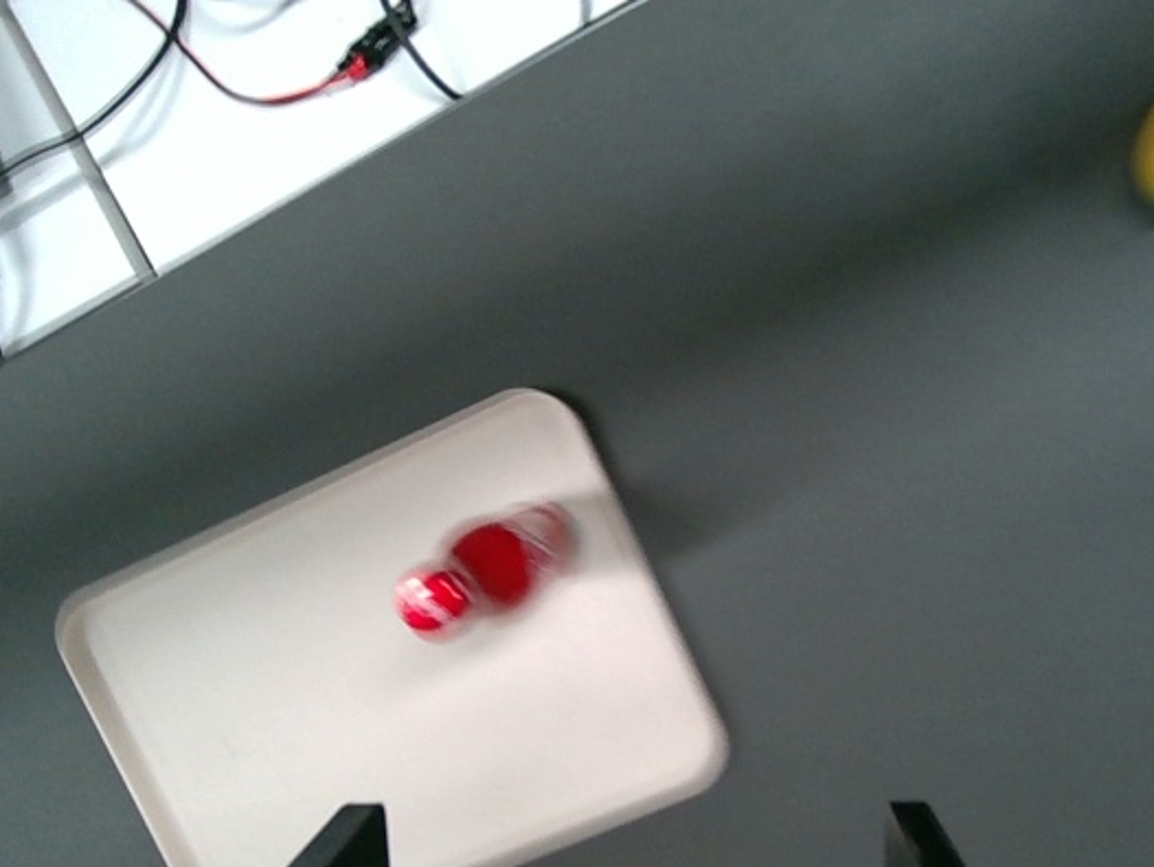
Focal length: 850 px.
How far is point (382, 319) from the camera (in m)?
0.510
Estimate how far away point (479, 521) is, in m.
0.517
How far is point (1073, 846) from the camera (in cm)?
52.5
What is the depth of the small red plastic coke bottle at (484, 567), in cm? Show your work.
True size ≈ 4.3 cm
Endpoints: (467, 526), (502, 609)
Size in the image = √((502 - 467)² + (609 - 526)²) = 90 px
Distance = focal length × true size / size in the image = 850 × 4.3 / 90 = 40.6 cm
